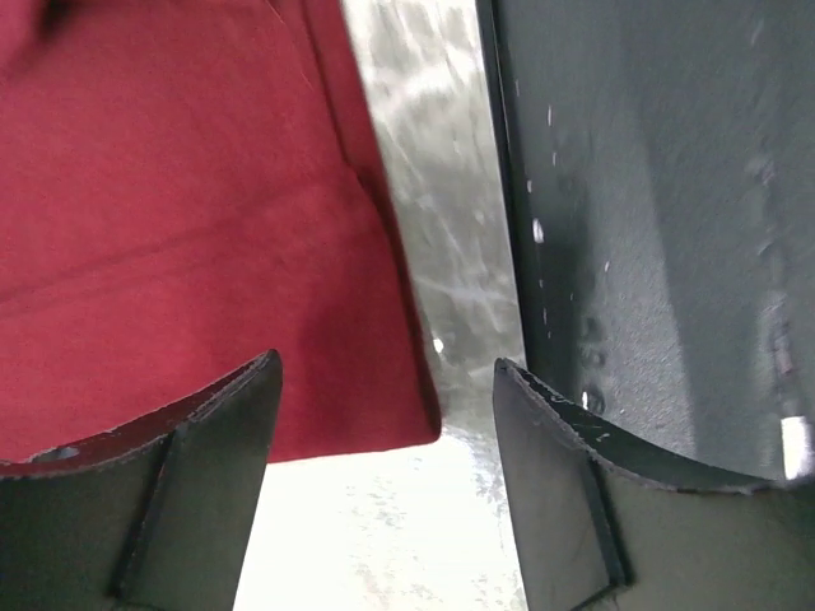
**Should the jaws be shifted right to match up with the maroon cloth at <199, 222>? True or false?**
False.

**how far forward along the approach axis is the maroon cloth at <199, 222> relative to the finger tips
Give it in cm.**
5

